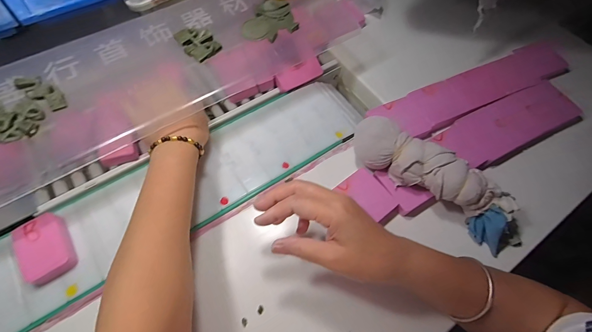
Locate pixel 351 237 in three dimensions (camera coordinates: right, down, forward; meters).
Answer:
(0.048, 0.061, 0.258)

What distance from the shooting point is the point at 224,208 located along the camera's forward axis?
15.26 inches

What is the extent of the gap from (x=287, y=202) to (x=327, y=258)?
0.06 metres

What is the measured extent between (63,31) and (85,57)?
0.932 ft

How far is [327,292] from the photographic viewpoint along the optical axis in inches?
13.94

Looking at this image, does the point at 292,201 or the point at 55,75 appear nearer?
the point at 292,201

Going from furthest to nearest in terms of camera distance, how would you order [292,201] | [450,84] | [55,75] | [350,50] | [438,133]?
[350,50]
[450,84]
[438,133]
[55,75]
[292,201]

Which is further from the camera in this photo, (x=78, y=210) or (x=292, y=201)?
(x=78, y=210)

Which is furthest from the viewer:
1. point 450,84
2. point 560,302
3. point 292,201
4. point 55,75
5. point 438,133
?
point 450,84

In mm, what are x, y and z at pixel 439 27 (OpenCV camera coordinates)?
(297, -287, 617)

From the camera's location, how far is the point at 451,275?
29.4 cm

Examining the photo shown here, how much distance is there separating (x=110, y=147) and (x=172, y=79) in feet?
0.42

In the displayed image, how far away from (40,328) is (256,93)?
1.285ft

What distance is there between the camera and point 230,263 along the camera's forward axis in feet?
1.18

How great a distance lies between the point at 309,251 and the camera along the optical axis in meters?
0.27

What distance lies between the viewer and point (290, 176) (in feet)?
1.37

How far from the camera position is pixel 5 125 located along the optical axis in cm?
29.9

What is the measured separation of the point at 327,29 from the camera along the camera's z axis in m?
0.55

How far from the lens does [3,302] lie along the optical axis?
1.078 ft

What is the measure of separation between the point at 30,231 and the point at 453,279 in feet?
1.52

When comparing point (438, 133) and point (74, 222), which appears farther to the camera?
point (438, 133)

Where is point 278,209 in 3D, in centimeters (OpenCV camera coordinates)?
(-1.6, 4.1, 28.2)

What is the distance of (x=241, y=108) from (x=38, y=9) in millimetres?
266
